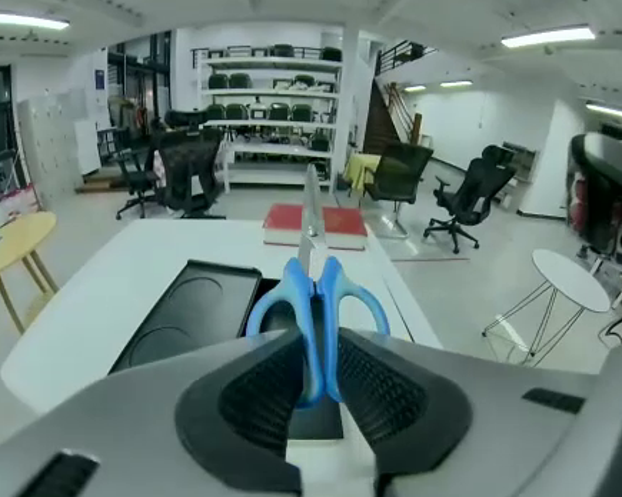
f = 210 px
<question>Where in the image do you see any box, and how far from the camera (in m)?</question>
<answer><186, 309>, 0.3m</answer>
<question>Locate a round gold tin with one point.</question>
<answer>Not visible.</answer>
